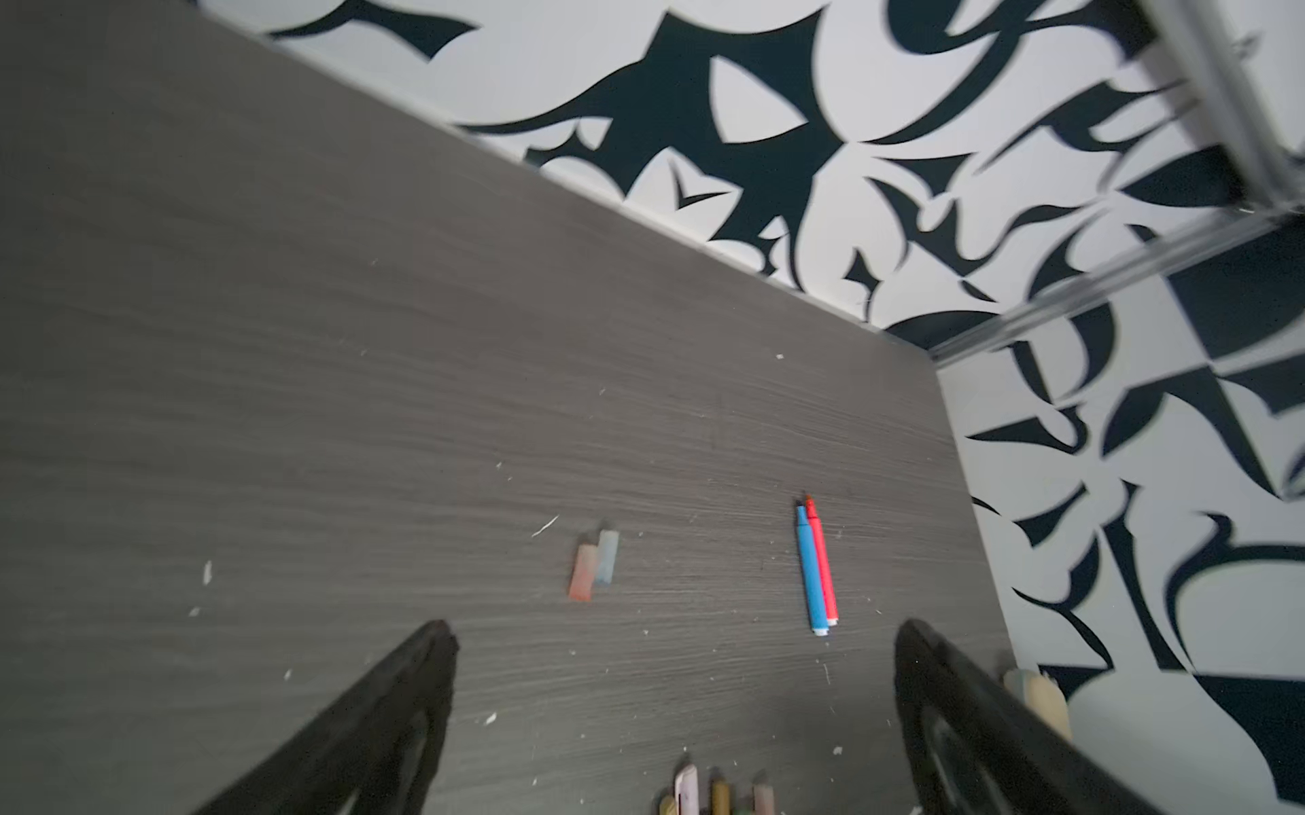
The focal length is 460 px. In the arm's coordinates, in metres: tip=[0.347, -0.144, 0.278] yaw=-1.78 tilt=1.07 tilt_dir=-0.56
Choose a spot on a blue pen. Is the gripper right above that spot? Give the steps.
Blue pen: at (804, 528)
Going straight down, the gripper lands at: (444, 658)
Error right in the picture ≈ 0.329 m
Error up in the picture ≈ 0.110 m
Picture right, in the arm's axes = (cos(yaw), sin(yaw)) = (cos(-1.78), sin(-1.78)) = (-0.208, -0.978)
Picture up, in the arm's axes = (-sin(yaw), cos(yaw)) = (0.978, -0.208)
Move = error right × picture right + error up × picture up = 0.329 × (-0.208, -0.978) + 0.110 × (0.978, -0.208) = (0.039, -0.345) m
Target = tip + move = (0.347, -0.144) + (0.039, -0.345) = (0.386, -0.489) m
Length of the move = √(0.039² + (-0.345)²) = 0.347 m
Lined up (within 0.02 m)? 0.347 ≥ 0.02, so no
